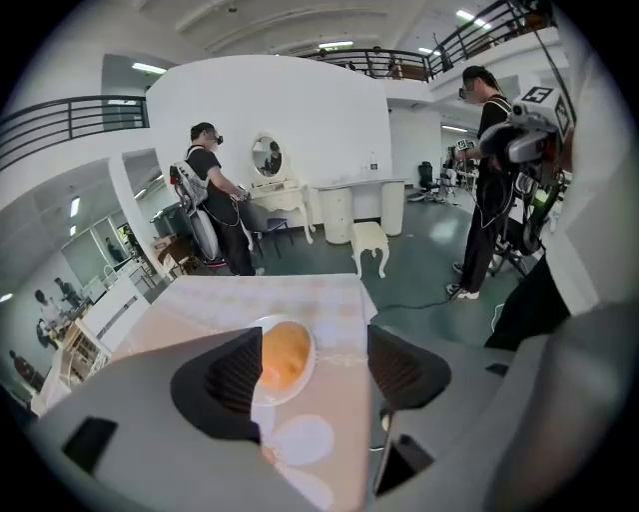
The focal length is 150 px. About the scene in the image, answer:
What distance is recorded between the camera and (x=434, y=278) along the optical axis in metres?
1.20

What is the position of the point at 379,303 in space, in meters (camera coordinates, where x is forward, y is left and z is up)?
(1.115, -0.476, -0.380)

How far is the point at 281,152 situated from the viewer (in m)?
1.82

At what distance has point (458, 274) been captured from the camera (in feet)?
3.80

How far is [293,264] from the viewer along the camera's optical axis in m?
1.74

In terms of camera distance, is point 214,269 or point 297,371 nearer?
point 297,371

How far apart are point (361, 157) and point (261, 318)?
2256mm

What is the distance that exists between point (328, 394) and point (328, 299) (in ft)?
0.54

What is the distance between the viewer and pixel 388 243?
1785mm

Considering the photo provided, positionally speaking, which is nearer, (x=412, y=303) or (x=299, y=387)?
(x=299, y=387)

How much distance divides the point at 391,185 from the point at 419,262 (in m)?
0.93

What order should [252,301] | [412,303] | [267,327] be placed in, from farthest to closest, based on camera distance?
1. [412,303]
2. [252,301]
3. [267,327]

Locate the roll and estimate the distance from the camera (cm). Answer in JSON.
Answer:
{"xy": [283, 358], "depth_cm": 16.1}

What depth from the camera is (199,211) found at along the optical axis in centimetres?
95.4

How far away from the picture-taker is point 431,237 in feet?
5.71

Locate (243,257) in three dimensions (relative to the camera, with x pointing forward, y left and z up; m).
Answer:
(1.372, 0.744, -0.020)

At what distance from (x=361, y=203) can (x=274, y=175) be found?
1.36m

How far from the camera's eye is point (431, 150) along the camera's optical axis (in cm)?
359.3
